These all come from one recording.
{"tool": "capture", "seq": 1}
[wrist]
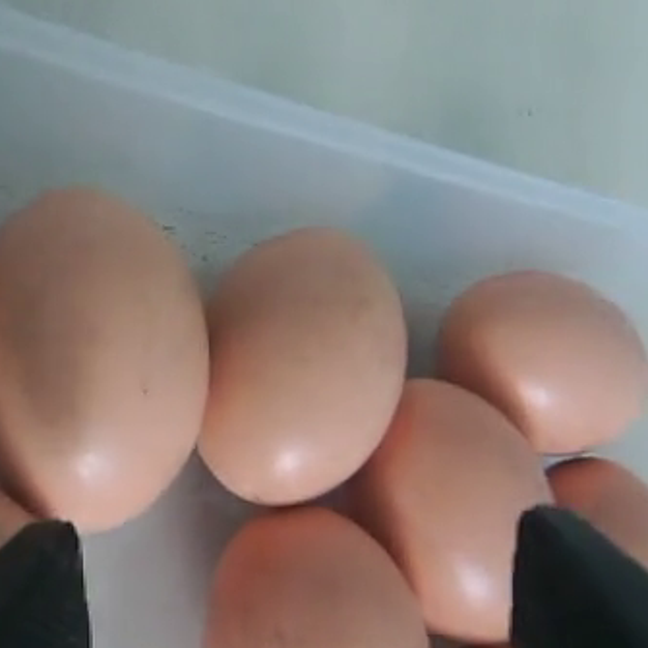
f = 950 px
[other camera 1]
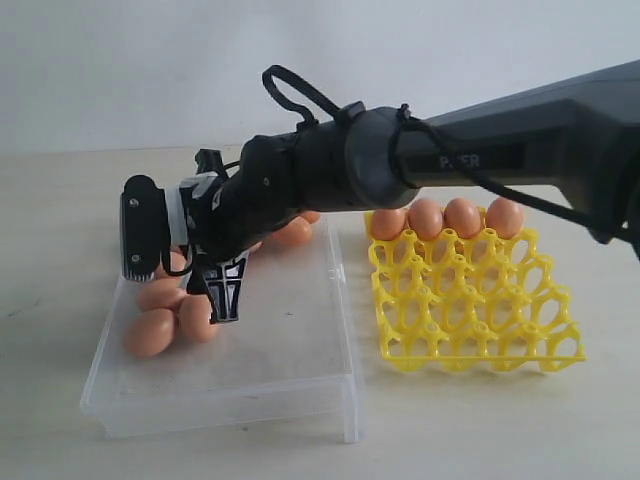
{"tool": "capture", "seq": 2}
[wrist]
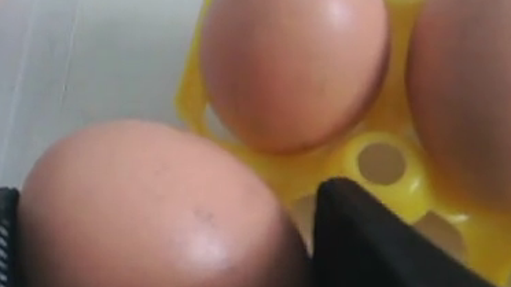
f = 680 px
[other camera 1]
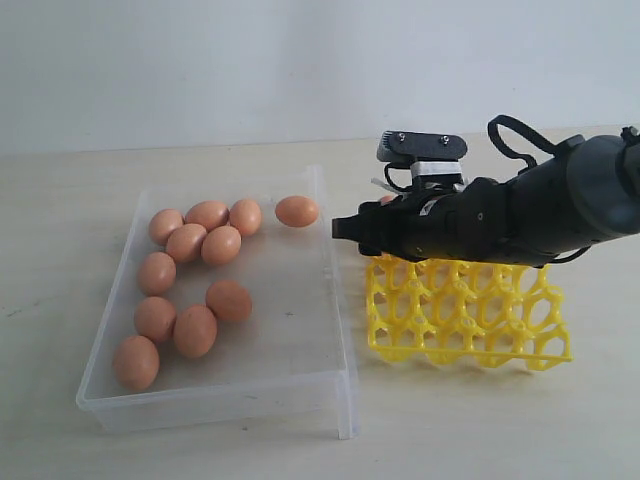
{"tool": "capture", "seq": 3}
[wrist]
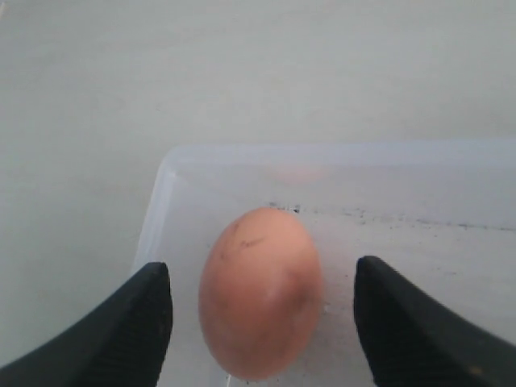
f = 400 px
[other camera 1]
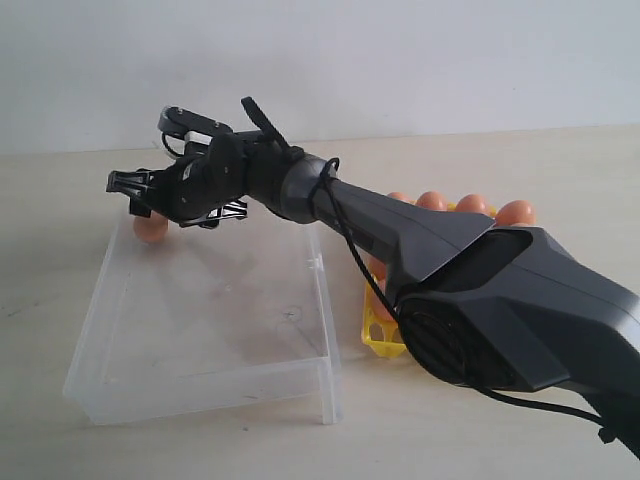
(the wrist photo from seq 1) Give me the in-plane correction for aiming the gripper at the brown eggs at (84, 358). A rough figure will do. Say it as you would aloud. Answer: Left: three centimetres, then up: two centimetres.
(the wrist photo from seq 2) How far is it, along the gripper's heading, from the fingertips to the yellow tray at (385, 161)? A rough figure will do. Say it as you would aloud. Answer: Two centimetres.
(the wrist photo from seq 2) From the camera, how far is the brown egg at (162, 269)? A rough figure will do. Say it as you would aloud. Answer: Ten centimetres.
